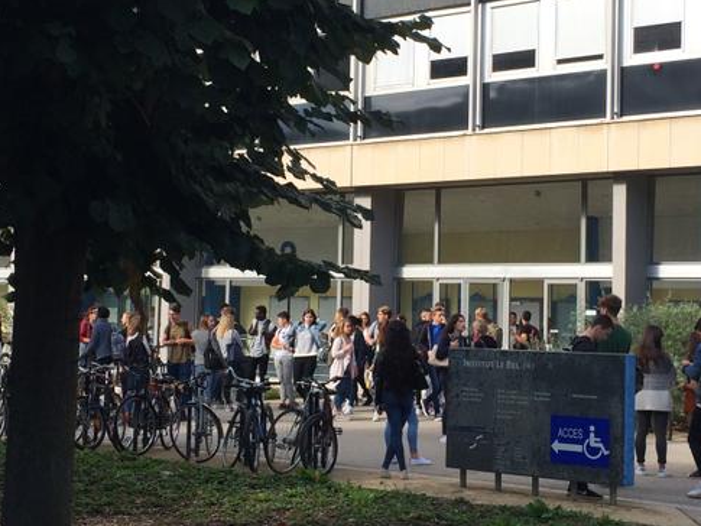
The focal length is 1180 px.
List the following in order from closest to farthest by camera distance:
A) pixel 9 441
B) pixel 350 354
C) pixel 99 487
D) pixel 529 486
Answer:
pixel 9 441 → pixel 99 487 → pixel 529 486 → pixel 350 354

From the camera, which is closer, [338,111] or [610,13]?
[338,111]

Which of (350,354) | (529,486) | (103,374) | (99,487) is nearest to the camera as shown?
(99,487)

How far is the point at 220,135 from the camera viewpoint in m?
6.32

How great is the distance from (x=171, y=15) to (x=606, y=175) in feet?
65.3

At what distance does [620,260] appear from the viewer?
23378 millimetres

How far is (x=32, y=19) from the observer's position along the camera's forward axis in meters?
5.28

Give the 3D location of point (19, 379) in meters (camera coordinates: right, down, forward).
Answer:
(-1.77, 0.62, 6.30)

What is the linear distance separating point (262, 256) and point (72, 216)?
95cm

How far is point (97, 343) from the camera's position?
17.6m

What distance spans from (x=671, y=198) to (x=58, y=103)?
19938 millimetres

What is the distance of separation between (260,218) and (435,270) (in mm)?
19563

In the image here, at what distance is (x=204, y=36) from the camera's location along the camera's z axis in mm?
4887

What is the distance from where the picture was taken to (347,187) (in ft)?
88.4

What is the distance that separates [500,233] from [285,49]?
67.7 feet

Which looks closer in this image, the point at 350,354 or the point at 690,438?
the point at 690,438

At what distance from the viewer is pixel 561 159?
77.4 ft

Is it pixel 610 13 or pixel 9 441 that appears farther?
pixel 610 13

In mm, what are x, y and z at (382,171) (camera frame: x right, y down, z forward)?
(707, -2042, 26312)

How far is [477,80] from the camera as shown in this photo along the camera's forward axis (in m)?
25.2

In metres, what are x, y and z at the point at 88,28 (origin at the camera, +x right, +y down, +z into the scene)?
(-1.17, -1.05, 5.26)

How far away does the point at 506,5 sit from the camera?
82.0 feet

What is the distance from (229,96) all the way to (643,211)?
19.0 meters
